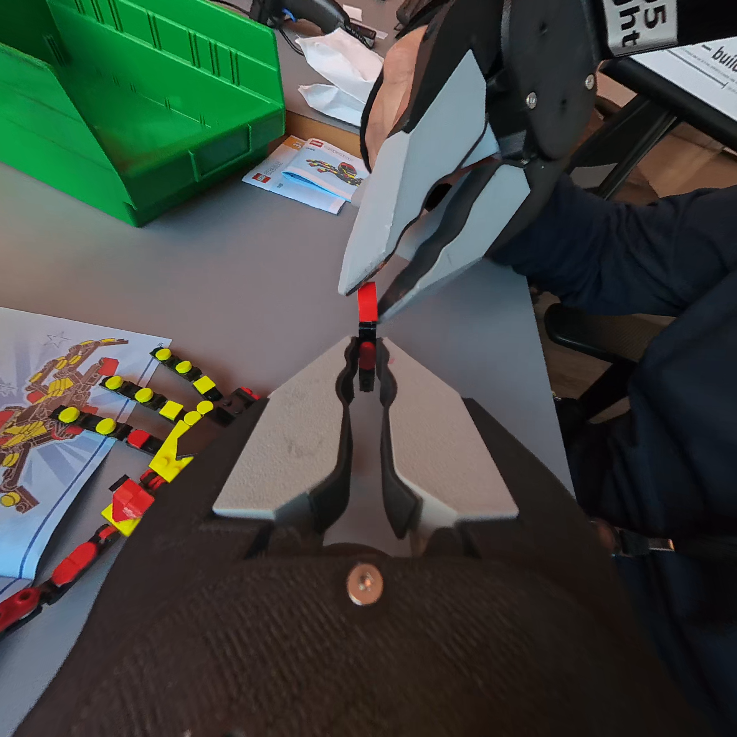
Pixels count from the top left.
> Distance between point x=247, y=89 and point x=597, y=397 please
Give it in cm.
60
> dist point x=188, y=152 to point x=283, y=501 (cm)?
29
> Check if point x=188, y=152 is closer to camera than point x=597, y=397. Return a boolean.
true
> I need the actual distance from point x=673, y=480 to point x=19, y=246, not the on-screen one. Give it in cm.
51
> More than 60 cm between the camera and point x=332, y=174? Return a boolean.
false
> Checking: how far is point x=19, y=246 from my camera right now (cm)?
22
